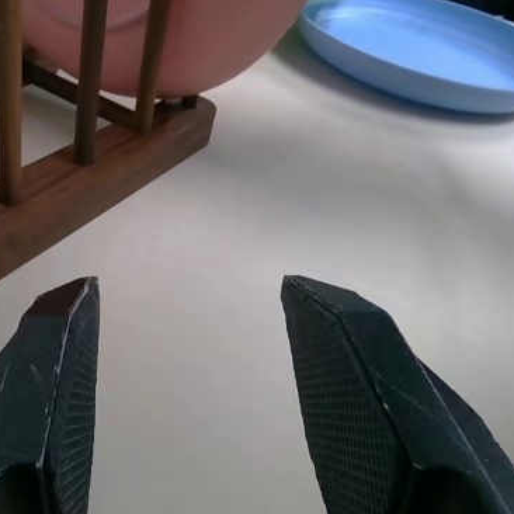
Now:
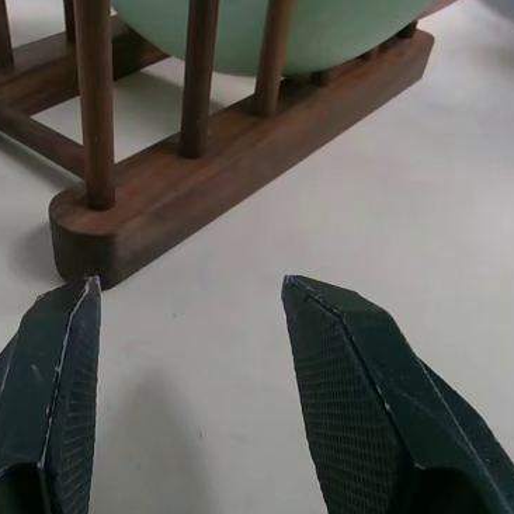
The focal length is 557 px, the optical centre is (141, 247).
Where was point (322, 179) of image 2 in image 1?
[89, 237]
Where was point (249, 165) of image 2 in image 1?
[4, 236]
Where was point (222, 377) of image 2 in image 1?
out of view
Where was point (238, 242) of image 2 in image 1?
out of view
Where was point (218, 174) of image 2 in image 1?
out of view
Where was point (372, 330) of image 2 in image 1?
on the gripper
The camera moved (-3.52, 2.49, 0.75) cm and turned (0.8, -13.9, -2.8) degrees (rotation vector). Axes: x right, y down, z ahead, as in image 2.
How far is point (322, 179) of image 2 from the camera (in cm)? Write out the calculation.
Match in image 1: (89, 237)
Lens distortion: small
Corrected for the turn = (89, 237) rotated by (-0.8, 13.9, 2.8) degrees = (225, 246)
Parallax in x = 225 - 322 = -97 px
Pixels from centre = 225 - 141 = 84 px
Depth = (focal length · move right - pixels from centre · move ahead) / parallax = (557 · (-3.52) - 84 · 0.75) / (-97) = (-1960.64 - 63) / (-97) = -2023.64 / (-97) = 20.9 cm
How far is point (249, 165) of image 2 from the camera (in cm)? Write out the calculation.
Match in image 1: (4, 236)
Lens distortion: small
Corrected for the turn = (4, 236) rotated by (-0.8, 13.9, 2.8) degrees = (142, 241)
Parallax in x = 142 - 249 = -107 px
Pixels from centre = 142 - 141 = 1 px
Depth = (focal length · move right - pixels from centre · move ahead) / parallax = (557 · (-3.52) - 1 · 0.75) / (-107) = (-1960.64 - 0.75) / (-107) = -1961.39 / (-107) = 18.3 cm
